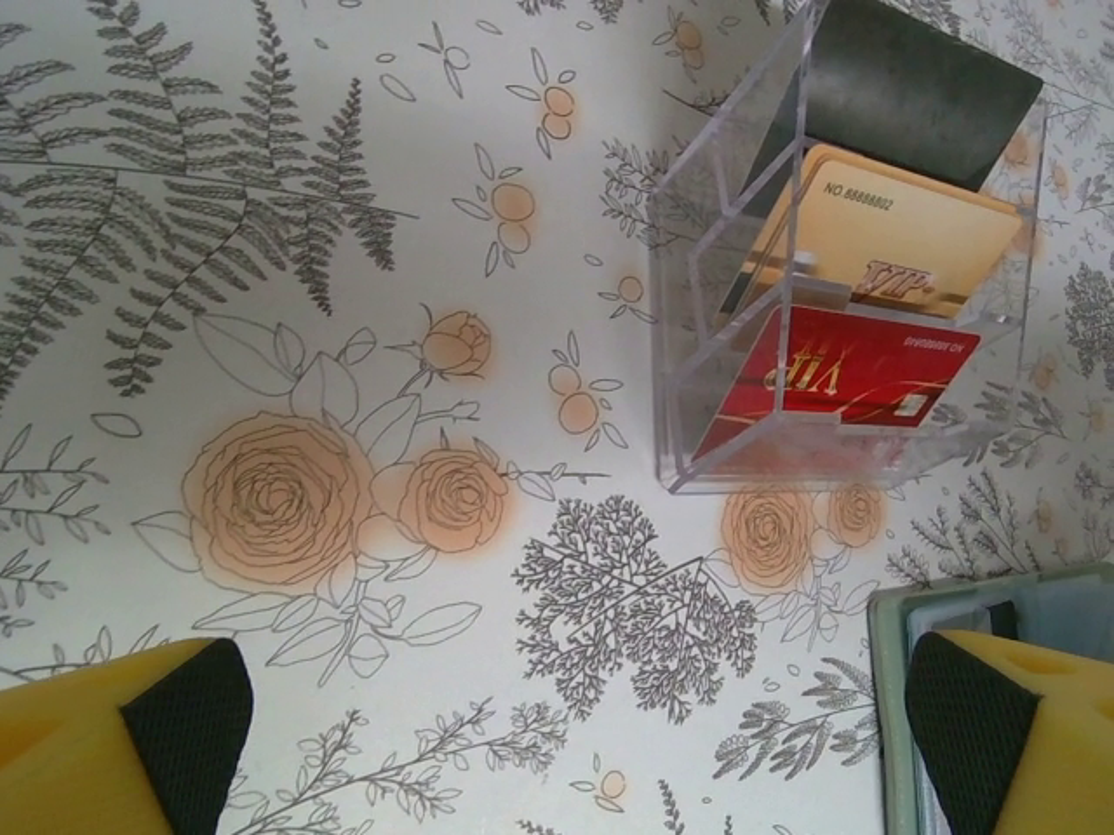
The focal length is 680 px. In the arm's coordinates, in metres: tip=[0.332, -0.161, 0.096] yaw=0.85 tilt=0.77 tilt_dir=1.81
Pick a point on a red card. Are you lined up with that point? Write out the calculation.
Red card: pixel (836, 373)
Spot straight below the gripper: (413, 607)
Gap right in the image ≈ 0.111 m
Gap up in the image ≈ 0.060 m
Image right, in the arm's axes = (cos(yaw), sin(yaw)) = (cos(0.85), sin(0.85)) = (0.660, 0.751)
Image up, in the arm's axes = (-sin(yaw), cos(yaw)) = (-0.751, 0.660)
Move = gap right × image right + gap up × image up = 0.111 × (0.660, 0.751) + 0.060 × (-0.751, 0.660) = (0.028, 0.123) m
Target = tip + move = (0.332, -0.161) + (0.028, 0.123) = (0.360, -0.038) m
Length of the move = √(0.028² + 0.123²) = 0.126 m
Lined up (within 0.02 m)? 0.126 ≥ 0.02, so no
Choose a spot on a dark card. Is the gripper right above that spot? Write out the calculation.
Dark card: pixel (905, 96)
Spot straight below the gripper: (413, 607)
Gap right in the image ≈ 0.110 m
Gap up in the image ≈ 0.129 m
Image right, in the arm's axes = (cos(yaw), sin(yaw)) = (cos(0.85), sin(0.85)) = (0.660, 0.751)
Image up, in the arm's axes = (-sin(yaw), cos(yaw)) = (-0.751, 0.660)
Move = gap right × image right + gap up × image up = 0.110 × (0.660, 0.751) + 0.129 × (-0.751, 0.660) = (-0.024, 0.168) m
Target = tip + move = (0.332, -0.161) + (-0.024, 0.168) = (0.308, 0.007) m
Length of the move = √((-0.024)² + 0.168²) = 0.170 m
Lined up (within 0.02 m)? 0.170 ≥ 0.02, so no
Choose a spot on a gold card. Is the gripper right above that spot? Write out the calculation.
Gold card: pixel (888, 244)
Spot straight below the gripper: (413, 607)
Gap right in the image ≈ 0.118 m
Gap up in the image ≈ 0.094 m
Image right, in the arm's axes = (cos(yaw), sin(yaw)) = (cos(0.85), sin(0.85)) = (0.660, 0.751)
Image up, in the arm's axes = (-sin(yaw), cos(yaw)) = (-0.751, 0.660)
Move = gap right × image right + gap up × image up = 0.118 × (0.660, 0.751) + 0.094 × (-0.751, 0.660) = (0.007, 0.151) m
Target = tip + move = (0.332, -0.161) + (0.007, 0.151) = (0.339, -0.010) m
Length of the move = √(0.007² + 0.151²) = 0.151 m
Lined up (within 0.02 m)? 0.151 ≥ 0.02, so no
